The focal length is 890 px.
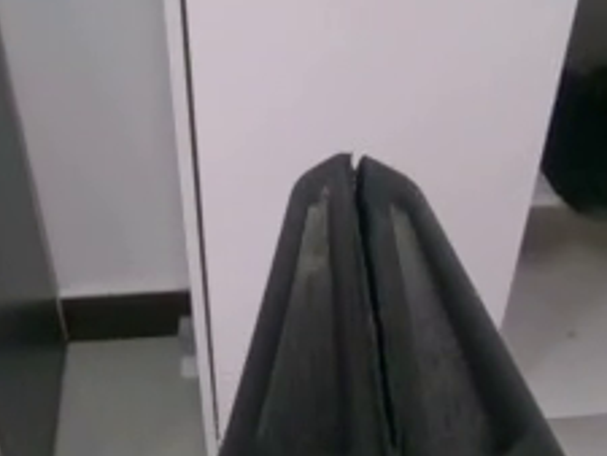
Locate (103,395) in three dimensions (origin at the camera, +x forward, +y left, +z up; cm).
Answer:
(89.9, 20.4, -17.0)

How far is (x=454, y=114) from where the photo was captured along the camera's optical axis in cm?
59.2

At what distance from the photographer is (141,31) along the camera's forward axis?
750 mm

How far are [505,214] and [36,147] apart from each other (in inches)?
17.06

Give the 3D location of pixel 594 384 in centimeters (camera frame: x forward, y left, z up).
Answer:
(77.6, -25.2, -13.6)

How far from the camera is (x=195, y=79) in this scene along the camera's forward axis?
22.07 inches

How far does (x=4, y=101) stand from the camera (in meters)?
0.75

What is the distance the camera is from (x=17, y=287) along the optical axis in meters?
0.76

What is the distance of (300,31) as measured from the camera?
0.55m

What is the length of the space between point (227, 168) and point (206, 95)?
0.06 metres

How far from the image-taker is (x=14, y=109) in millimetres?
778

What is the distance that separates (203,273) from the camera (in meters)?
0.65

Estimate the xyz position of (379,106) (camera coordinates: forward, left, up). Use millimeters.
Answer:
(583, -49, 79)

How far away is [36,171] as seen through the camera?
2.724 ft
